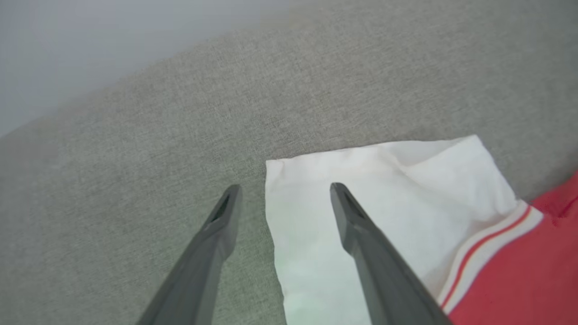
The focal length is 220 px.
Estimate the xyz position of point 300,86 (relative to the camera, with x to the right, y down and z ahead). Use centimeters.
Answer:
(1.1, -5.4, 17.2)

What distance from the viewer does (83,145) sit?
0.576 ft

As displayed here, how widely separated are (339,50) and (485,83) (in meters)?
0.12

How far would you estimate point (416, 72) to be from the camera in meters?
0.17

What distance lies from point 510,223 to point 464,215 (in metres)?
0.03

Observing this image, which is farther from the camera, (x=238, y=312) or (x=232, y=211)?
(x=238, y=312)

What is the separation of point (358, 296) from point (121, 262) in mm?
171

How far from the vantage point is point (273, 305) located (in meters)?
0.15

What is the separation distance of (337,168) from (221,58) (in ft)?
0.43

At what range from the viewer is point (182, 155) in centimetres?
17.0

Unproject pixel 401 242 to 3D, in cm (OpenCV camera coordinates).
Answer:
(7.5, 5.7, 14.3)

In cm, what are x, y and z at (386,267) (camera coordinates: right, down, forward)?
(3.2, 3.7, 7.1)

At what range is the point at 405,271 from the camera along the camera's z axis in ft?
0.22

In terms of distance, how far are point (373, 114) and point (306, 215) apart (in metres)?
0.09

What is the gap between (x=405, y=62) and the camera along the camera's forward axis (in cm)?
17.4

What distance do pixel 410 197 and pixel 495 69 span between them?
0.434 feet

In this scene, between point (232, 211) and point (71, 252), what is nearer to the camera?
point (232, 211)

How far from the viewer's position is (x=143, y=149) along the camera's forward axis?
173 mm

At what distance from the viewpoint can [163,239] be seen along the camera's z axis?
16.2 cm

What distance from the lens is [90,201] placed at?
0.17 metres
